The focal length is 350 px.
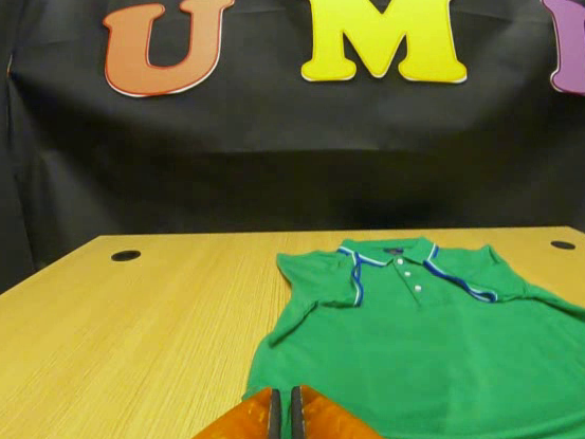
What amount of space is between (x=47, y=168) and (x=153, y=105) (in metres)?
0.330

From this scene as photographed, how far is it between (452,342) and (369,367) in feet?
0.260

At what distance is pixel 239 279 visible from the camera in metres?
0.408

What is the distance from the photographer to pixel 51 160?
662mm

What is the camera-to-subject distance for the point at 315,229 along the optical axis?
0.686m

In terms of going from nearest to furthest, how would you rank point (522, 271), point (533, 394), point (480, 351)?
1. point (533, 394)
2. point (480, 351)
3. point (522, 271)

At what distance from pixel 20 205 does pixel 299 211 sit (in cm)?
69.1

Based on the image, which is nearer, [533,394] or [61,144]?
[533,394]

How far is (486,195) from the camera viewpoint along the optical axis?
627 mm

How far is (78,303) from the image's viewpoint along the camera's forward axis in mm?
338

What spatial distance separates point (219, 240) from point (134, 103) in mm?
392

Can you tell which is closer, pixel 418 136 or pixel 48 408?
pixel 48 408

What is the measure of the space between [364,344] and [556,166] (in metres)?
0.694

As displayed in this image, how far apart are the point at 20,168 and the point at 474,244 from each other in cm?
100.2

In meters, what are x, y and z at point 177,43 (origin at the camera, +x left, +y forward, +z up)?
(0.247, 0.623, 0.446)

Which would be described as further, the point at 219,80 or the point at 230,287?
the point at 219,80

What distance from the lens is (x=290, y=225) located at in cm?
68.7

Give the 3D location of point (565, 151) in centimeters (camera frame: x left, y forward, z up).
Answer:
(-62.1, 58.1, 20.5)

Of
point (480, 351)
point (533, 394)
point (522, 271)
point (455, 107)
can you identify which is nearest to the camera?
point (533, 394)

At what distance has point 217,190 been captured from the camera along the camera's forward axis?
2.227ft

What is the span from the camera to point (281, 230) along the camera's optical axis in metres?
0.690

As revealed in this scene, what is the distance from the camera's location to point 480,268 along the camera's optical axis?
1.305 ft

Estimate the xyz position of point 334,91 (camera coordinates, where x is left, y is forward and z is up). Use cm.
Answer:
(-8.1, 62.0, 28.7)
